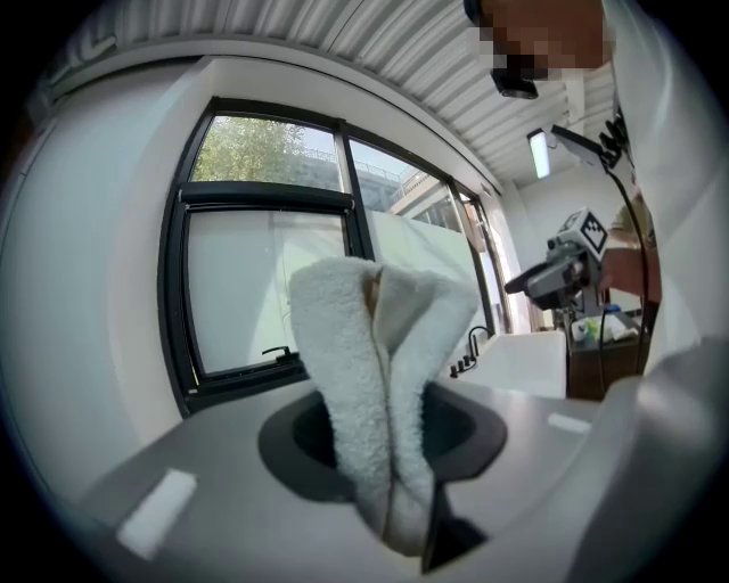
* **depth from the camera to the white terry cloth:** 7.6 centimetres
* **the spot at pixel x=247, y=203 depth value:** 56.9 centimetres
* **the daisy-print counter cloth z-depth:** can't see any daisy-print counter cloth
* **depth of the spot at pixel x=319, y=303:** 7.8 centimetres
